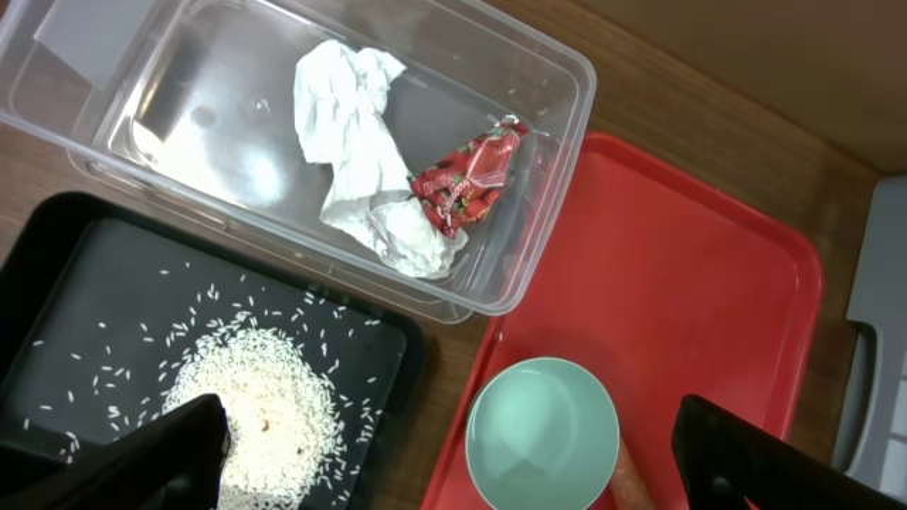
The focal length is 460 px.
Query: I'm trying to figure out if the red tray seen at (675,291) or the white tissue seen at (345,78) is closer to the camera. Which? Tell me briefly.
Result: The white tissue.
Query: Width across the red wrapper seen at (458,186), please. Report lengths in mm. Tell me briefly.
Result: Something like 50 mm.
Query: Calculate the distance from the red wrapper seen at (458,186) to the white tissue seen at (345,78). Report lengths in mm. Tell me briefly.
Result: The distance is about 114 mm.
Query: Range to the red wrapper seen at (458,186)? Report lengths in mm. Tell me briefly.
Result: It's about 358 mm away.
